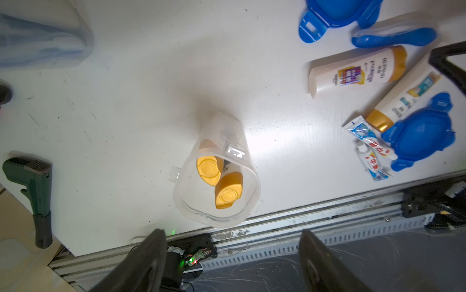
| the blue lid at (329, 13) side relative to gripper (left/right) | right |
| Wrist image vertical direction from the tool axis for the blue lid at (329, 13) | up |
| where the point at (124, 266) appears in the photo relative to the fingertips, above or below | below |
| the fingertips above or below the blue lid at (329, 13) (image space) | below |
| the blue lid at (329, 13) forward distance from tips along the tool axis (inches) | 7.4 |
